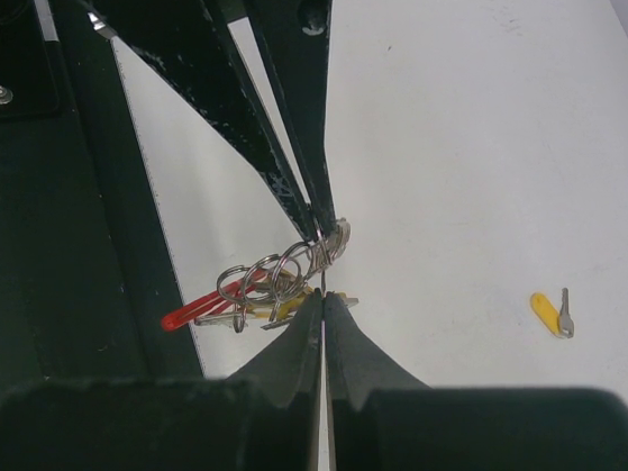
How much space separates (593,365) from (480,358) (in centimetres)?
14.5

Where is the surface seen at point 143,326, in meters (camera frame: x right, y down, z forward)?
(-0.123, 0.066, 0.315)

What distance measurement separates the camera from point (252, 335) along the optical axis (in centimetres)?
33.8

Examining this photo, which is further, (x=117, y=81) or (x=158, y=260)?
(x=117, y=81)

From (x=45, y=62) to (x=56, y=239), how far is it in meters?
0.14

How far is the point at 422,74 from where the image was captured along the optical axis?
0.48 meters

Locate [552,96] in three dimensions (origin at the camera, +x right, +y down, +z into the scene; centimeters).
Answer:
(29.7, -17.3, 54.0)

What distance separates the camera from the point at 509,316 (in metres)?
0.42

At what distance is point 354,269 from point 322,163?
0.26 metres

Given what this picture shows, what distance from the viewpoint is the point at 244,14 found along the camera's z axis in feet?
0.33

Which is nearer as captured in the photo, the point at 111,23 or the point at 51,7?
the point at 111,23

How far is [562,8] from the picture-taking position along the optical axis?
599 millimetres

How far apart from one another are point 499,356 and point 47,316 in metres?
0.38

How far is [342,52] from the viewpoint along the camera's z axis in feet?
1.47

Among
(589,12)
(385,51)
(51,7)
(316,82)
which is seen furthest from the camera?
(589,12)

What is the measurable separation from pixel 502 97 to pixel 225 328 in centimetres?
40.8

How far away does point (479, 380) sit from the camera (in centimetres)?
39.2

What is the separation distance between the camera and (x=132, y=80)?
367mm

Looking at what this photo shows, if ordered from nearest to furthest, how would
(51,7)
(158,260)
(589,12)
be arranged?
1. (158,260)
2. (51,7)
3. (589,12)

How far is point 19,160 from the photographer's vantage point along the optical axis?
12.48 inches

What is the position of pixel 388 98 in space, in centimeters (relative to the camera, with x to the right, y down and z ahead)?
(7.6, -14.0, 45.0)

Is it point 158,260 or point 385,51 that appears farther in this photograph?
point 385,51

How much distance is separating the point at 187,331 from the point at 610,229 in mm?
490
